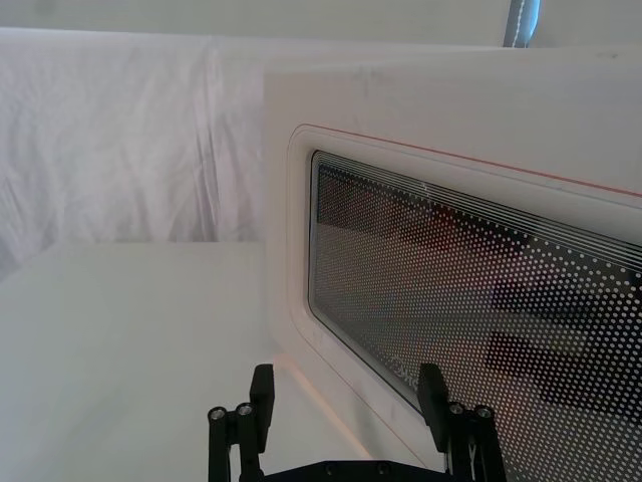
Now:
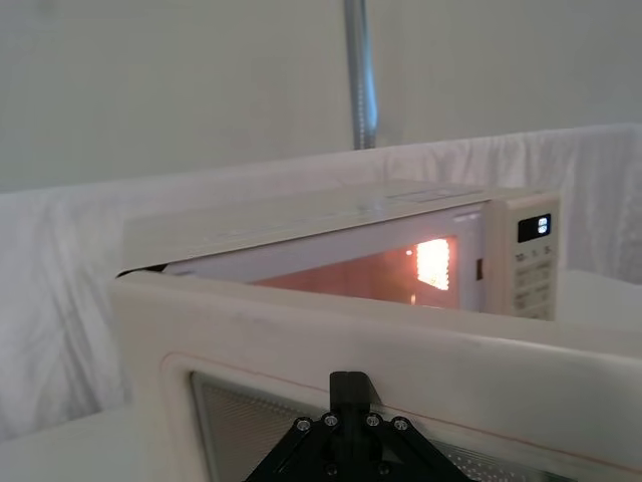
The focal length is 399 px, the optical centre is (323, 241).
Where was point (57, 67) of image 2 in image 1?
out of view
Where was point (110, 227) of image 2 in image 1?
[252, 81]
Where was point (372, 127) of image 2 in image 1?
[529, 35]
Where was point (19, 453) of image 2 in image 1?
[158, 252]
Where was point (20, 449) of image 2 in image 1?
[159, 250]
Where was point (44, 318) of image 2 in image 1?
[187, 154]
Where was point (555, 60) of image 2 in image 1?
out of view
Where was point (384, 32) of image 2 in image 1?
out of view
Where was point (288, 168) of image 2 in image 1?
[429, 52]
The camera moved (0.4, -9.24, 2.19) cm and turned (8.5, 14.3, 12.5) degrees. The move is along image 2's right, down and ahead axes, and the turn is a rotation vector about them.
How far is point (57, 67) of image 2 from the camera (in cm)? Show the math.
Same point in image 1: out of view, so can't triangulate
Depth by eye: about 69.5 cm
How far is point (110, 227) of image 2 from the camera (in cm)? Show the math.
Same point in image 1: (252, 81)
Lens distortion: small
Without the rotation = (252, 81) rotated by (-8.5, -14.3, -12.5) degrees = (120, 166)
Disparity in y = 166 - 227 = -61 px
Pixels from centre = 166 - 241 = -75 px
Depth = (focal length * move down - pixels from centre * move ahead) / disparity = (399 * (-9.24) - (-75) * 2.19) / (-61) = (-3686.76 - (-164.25)) / (-61) = -3522.51 / (-61) = 57.7 cm
